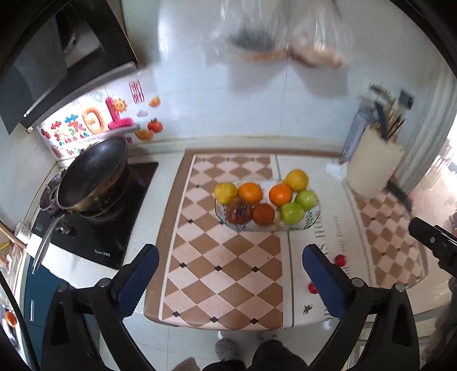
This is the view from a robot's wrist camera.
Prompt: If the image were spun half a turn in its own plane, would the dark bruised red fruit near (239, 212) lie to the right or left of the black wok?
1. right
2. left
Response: 2.

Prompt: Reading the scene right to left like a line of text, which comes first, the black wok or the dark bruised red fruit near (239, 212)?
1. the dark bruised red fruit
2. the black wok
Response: 1.

